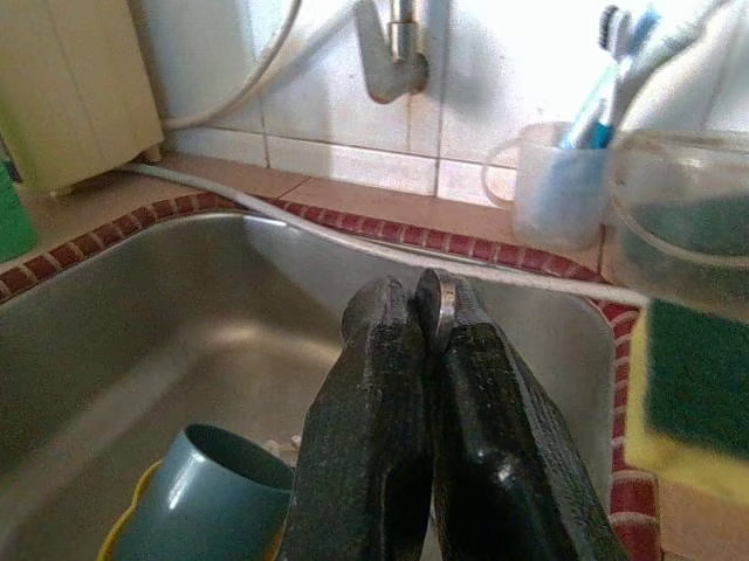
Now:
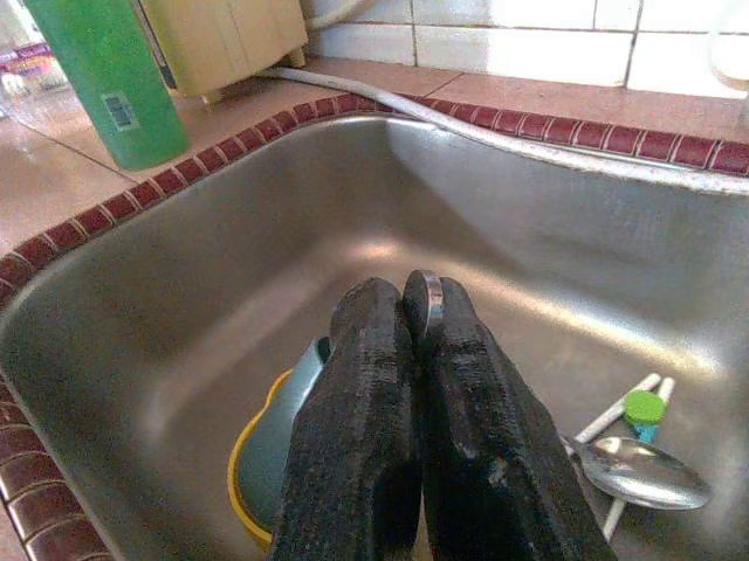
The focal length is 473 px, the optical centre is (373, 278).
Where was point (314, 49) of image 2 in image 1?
[170, 148]
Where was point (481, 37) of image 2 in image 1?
[323, 151]
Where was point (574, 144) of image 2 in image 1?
[401, 242]
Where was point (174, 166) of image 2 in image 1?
[23, 264]
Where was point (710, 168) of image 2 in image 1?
[495, 262]
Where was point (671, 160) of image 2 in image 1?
[469, 256]
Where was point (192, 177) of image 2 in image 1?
[43, 274]
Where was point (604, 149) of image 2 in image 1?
[423, 246]
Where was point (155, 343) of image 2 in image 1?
out of view
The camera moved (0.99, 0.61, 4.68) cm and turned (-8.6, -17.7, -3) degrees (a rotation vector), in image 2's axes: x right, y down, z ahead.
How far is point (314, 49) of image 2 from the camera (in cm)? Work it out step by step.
Same point in image 1: (170, 148)
Lens distortion: small
With the camera's turn undone = (170, 148) rotated by (8.6, 17.7, 3) degrees = (330, 74)
Shift in y = 74 - 49 = 25 px
Pixels from centre = 74 - 278 = -204 px
Depth = (focal length * move down - pixels from centre * move ahead) / shift = (473 * 0.61 - (-204) * 4.68) / 25 = (288.53 - (-954.72)) / 25 = 1243.25 / 25 = 49.7 cm
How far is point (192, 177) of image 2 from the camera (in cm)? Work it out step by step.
Same point in image 1: (43, 274)
Lens distortion: small
With the camera's turn undone = (43, 274) rotated by (8.6, 17.7, 3) degrees = (226, 196)
Shift in x = 226 - 192 = 34 px
Pixels from centre = 226 - 373 = -147 px
Depth = (focal length * move right - pixels from centre * move ahead) / shift = (473 * 0.99 - (-147) * 4.68) / 34 = (468.27 - (-687.96)) / 34 = 1156.23 / 34 = 34.0 cm
